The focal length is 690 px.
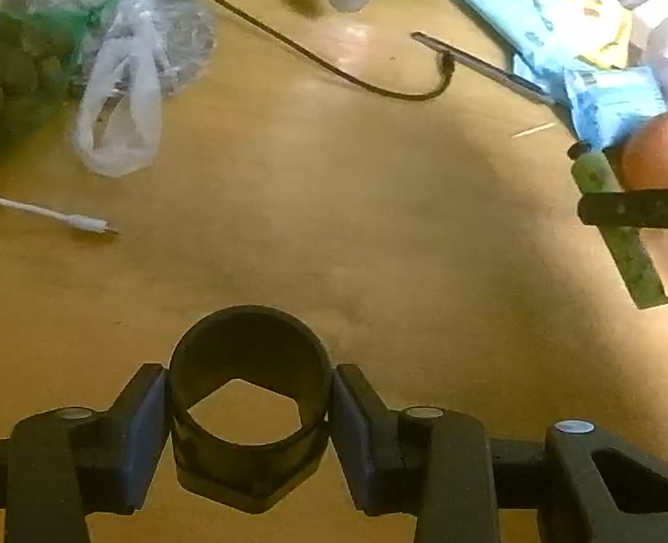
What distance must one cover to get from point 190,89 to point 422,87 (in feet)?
0.579

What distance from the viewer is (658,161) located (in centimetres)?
47.6

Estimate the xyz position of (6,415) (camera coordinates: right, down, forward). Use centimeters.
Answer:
(-14.0, 6.5, 26.9)

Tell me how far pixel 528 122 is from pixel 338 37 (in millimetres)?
163

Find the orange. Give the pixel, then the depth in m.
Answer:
(667, 155), 0.472 m

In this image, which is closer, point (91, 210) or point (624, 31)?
point (91, 210)

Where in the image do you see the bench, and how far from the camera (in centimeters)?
(304,220), 38.5 centimeters

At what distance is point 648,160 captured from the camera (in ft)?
1.581

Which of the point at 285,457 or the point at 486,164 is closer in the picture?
the point at 285,457

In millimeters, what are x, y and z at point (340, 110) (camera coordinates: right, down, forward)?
(6, -106, 448)

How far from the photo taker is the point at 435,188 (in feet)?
1.435

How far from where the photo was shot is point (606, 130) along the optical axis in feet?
1.687

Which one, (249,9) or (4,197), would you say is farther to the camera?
(249,9)

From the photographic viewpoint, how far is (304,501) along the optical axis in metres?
0.296

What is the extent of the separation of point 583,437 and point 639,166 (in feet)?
1.483

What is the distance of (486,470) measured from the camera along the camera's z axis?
88 mm

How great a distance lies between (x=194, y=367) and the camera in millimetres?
152

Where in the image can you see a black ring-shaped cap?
(250,404)

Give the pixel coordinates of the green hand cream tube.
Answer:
(630,248)

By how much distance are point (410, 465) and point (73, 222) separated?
269 millimetres

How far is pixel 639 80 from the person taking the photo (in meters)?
0.542
